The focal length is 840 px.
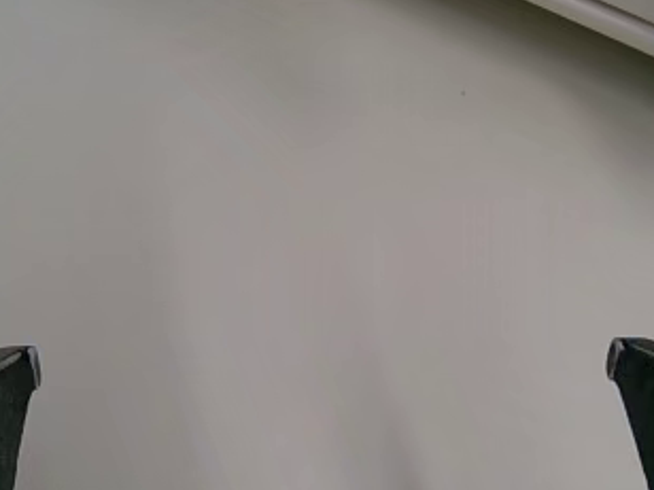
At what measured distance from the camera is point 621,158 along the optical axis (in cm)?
24.2

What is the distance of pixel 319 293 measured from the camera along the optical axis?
0.691ft

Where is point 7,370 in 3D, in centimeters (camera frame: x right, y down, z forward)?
(-3.6, 1.4, 9.2)

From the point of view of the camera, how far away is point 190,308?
0.676 ft

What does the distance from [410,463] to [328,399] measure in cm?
2.4

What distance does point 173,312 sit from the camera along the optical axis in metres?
0.20

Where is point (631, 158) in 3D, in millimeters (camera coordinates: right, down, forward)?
(86, -24, 242)

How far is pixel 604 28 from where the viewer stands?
0.782 feet

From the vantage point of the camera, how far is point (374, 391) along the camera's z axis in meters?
0.19

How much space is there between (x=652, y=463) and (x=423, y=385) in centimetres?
10.1

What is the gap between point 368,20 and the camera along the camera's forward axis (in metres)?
0.28

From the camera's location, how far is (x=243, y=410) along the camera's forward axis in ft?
0.62

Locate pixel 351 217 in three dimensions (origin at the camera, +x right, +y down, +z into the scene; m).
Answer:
(0.006, -0.007, 0.227)

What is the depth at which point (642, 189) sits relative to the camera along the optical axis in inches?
9.27
